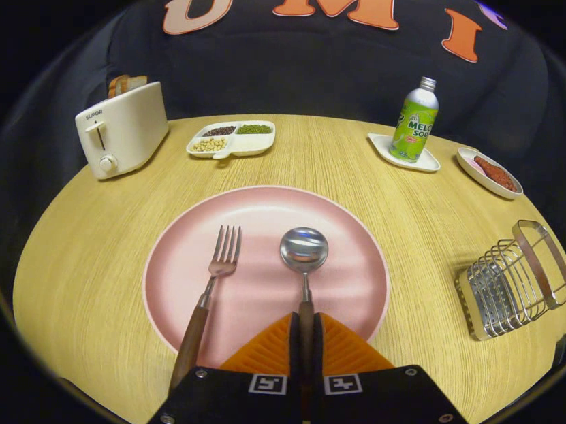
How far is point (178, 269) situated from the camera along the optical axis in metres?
0.17

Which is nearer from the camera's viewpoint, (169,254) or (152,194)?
(169,254)

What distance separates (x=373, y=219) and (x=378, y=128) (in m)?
0.40

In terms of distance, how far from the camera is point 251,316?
0.15 metres

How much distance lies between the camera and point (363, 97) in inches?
21.33

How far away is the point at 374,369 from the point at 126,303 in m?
0.20

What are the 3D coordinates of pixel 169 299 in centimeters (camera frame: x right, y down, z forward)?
(-9.4, 7.8, 15.1)

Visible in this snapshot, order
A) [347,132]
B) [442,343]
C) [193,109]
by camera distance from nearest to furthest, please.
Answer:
[442,343], [347,132], [193,109]

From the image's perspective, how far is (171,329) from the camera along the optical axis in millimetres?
126

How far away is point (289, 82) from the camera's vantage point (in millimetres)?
534

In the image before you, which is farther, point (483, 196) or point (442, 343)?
point (483, 196)

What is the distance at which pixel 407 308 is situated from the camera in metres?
0.15

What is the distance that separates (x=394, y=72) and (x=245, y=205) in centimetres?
61.3

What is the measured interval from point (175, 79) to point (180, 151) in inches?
16.92

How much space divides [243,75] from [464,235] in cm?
68.0

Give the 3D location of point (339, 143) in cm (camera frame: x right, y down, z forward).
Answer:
(10.5, -15.4, 40.1)

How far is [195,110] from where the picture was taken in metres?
0.62

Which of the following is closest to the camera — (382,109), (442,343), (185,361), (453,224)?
(185,361)

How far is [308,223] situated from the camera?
0.22 m

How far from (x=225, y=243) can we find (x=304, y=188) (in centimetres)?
13.3

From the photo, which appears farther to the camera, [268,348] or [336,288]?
[336,288]

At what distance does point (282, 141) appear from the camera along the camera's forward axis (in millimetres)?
394

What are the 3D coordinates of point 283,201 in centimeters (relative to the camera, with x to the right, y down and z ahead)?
(0.0, -1.2, 23.5)
